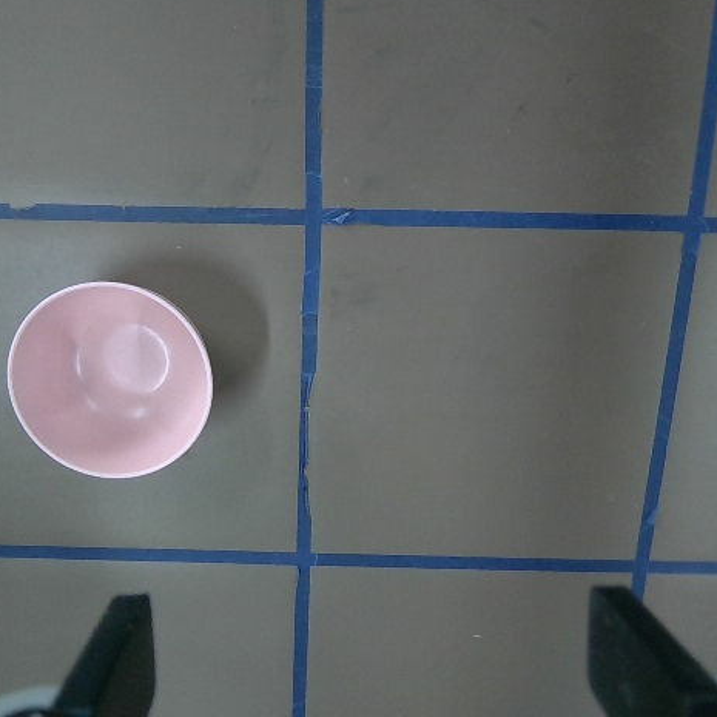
**Is 30 in more than the distance from the fingertips to the bowl located at <110, 366>? (yes/no)**
yes

